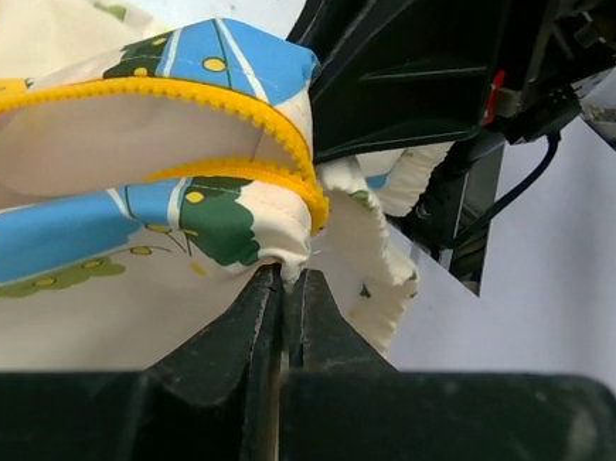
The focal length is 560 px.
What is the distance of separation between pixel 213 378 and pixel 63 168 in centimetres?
10.8

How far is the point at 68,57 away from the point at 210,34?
0.503 ft

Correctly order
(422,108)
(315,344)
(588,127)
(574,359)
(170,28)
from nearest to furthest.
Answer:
1. (315,344)
2. (422,108)
3. (170,28)
4. (574,359)
5. (588,127)

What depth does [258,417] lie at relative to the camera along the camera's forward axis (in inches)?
3.43

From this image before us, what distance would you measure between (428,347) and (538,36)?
0.24 meters

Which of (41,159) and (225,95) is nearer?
(225,95)

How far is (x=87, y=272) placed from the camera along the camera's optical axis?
0.534ft

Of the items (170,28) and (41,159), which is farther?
(170,28)

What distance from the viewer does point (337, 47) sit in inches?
6.67

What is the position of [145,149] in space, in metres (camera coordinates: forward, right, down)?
(0.153, -0.045, -0.022)

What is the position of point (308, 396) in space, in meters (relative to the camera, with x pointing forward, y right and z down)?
(0.036, 0.000, 0.011)

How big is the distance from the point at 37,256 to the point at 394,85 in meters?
0.12

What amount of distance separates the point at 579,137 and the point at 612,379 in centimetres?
29.8

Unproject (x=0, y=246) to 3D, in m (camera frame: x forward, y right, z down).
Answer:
(0.146, -0.081, 0.004)

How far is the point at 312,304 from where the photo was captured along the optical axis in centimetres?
11.4

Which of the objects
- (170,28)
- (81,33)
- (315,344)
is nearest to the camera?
(315,344)

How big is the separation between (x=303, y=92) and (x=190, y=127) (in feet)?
0.11

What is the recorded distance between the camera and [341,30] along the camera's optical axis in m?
0.18

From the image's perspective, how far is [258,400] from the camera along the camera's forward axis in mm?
86

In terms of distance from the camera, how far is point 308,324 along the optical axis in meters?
0.10

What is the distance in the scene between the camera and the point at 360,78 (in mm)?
171

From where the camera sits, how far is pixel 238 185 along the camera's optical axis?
0.14 meters

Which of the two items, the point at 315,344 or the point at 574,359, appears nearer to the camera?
the point at 315,344
